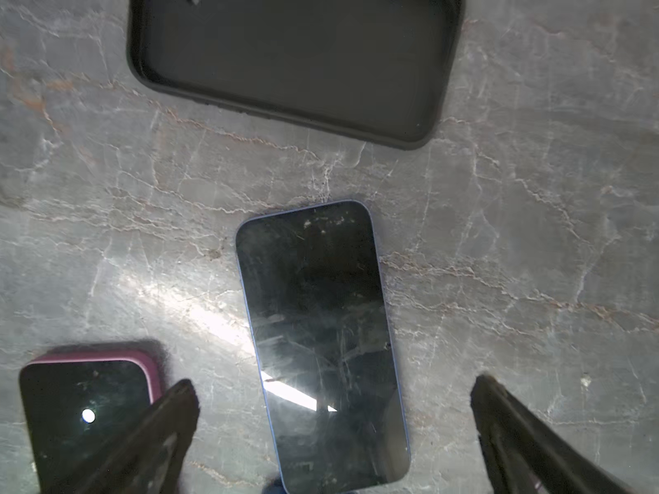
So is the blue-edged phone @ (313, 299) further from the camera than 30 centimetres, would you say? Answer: no
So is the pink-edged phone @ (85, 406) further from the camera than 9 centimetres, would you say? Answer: yes
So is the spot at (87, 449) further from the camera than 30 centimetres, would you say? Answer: no
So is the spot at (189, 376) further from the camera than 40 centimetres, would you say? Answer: no
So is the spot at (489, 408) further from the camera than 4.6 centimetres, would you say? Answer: yes
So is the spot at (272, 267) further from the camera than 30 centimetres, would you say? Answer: no
